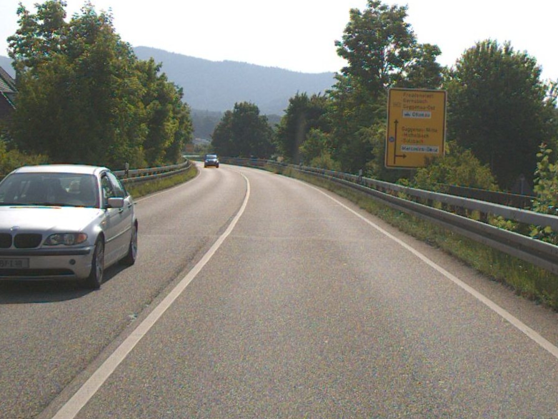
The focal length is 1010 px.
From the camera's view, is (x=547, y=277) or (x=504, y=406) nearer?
(x=504, y=406)

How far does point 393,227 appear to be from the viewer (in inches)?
963

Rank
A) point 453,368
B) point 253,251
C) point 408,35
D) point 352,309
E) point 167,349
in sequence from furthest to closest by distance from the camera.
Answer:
point 408,35, point 253,251, point 352,309, point 167,349, point 453,368

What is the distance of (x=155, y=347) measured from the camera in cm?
845

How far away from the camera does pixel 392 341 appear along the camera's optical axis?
876cm

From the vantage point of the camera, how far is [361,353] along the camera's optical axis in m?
8.19

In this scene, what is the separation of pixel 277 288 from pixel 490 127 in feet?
192

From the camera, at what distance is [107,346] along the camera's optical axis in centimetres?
855

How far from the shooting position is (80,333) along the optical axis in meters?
9.09

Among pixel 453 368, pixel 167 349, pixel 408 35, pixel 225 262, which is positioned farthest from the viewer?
pixel 408 35

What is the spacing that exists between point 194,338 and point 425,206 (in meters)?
12.9

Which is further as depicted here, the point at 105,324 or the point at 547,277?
the point at 547,277

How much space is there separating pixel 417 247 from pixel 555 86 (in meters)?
55.7

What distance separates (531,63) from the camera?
69.6 metres

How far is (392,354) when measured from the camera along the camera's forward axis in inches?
322

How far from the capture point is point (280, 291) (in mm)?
12085

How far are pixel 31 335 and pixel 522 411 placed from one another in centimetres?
452

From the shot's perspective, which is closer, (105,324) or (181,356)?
(181,356)

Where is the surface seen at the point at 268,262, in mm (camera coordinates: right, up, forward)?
(-158, -779, 15590)

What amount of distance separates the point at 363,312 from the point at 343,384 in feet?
10.6

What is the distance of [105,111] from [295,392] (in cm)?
3140

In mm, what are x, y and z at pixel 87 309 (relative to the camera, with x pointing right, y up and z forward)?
(-1984, -983, 10677)

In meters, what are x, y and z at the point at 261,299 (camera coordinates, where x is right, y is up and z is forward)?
(-0.19, -0.96, 11.36)
